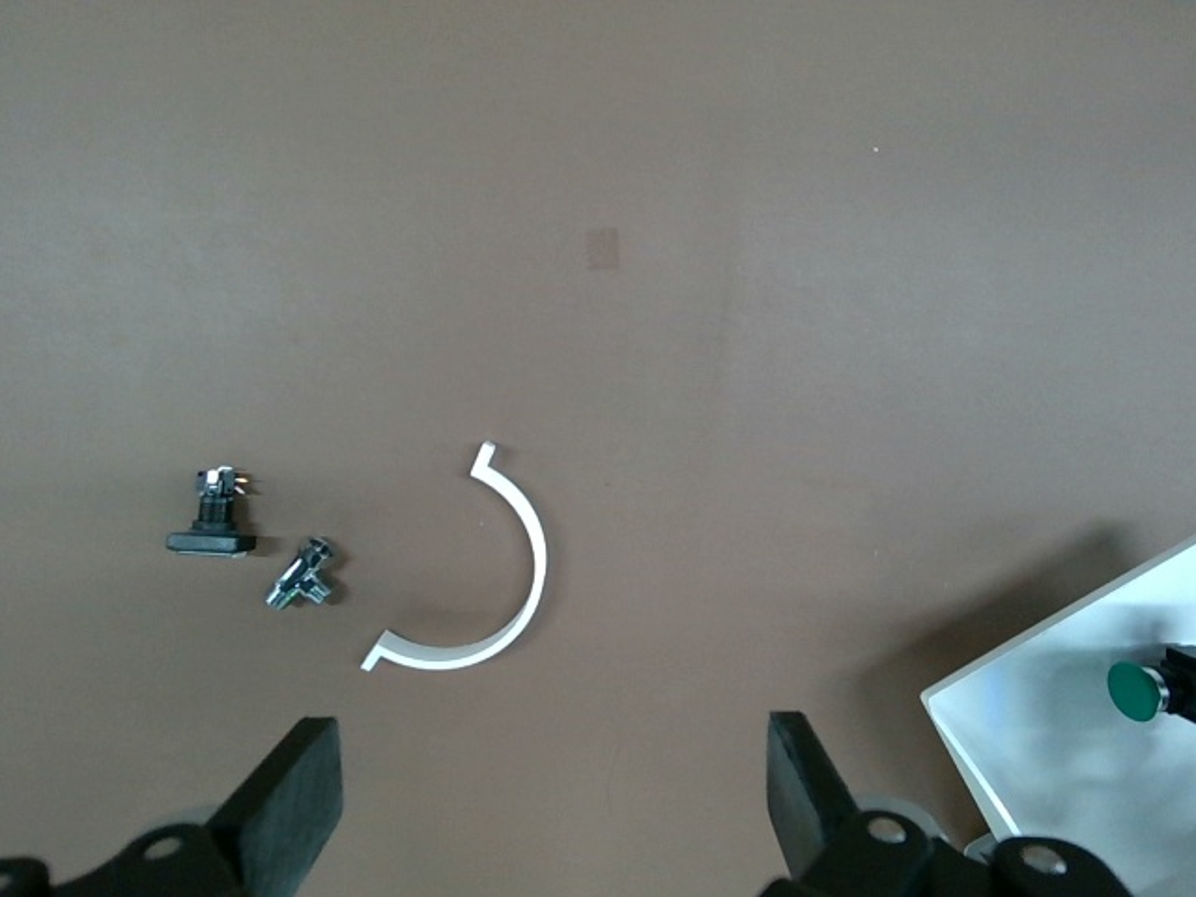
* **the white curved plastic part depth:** 21.7 inches.
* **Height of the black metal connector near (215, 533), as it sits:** 0.9 inches.
